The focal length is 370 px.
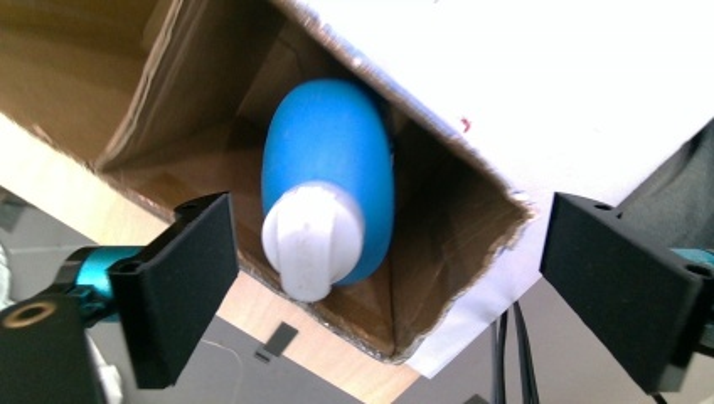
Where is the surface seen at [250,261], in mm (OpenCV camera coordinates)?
(-47, 26, 159)

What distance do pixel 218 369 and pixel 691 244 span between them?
4.472 feet

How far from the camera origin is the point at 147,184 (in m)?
0.158

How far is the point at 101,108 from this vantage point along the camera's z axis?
18.4 cm

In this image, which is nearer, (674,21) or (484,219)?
(484,219)

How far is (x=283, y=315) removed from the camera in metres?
0.382

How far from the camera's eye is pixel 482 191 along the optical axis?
0.616ft

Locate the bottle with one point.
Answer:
[332,159]

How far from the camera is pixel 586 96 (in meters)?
0.277

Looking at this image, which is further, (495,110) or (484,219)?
(495,110)

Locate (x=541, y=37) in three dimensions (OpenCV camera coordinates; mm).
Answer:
(134, -120, 265)

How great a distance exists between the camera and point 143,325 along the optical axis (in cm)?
6.6

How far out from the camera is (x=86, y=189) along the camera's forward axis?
0.338 m

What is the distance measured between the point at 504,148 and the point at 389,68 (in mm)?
112

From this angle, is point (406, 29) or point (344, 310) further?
point (406, 29)

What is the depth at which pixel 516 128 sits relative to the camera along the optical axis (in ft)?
0.945

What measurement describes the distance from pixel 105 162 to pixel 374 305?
0.141 m

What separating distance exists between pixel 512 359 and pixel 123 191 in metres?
1.255
